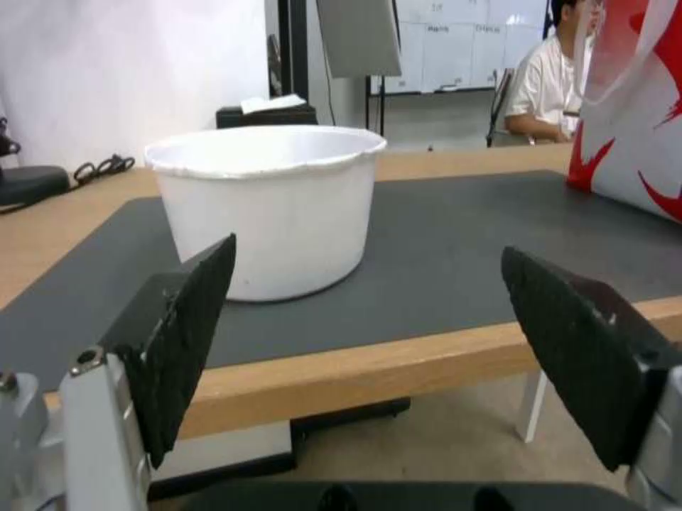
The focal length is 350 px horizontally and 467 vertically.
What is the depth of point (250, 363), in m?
0.259
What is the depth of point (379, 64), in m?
1.860
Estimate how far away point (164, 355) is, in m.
0.085
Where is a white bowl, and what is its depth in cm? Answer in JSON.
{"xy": [290, 189], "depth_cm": 27.4}
